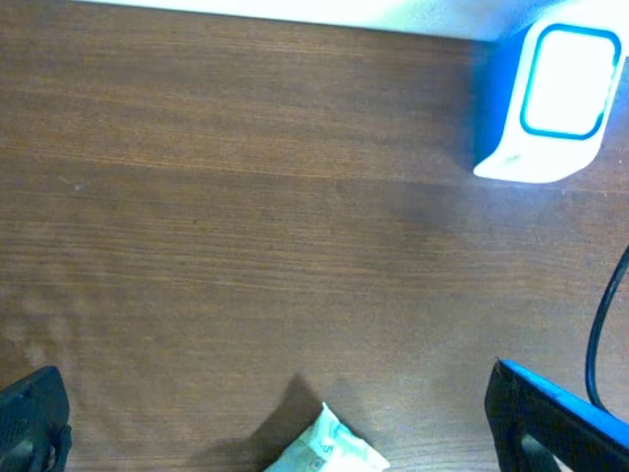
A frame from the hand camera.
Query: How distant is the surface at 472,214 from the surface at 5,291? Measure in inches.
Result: 16.9 inches
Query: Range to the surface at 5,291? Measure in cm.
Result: 33.7 centimetres
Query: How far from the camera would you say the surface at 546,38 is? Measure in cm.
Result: 35.9 centimetres
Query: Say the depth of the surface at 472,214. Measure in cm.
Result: 43.0 centimetres
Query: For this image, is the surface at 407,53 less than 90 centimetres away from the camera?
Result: yep
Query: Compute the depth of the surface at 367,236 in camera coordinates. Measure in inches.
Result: 16.0 inches
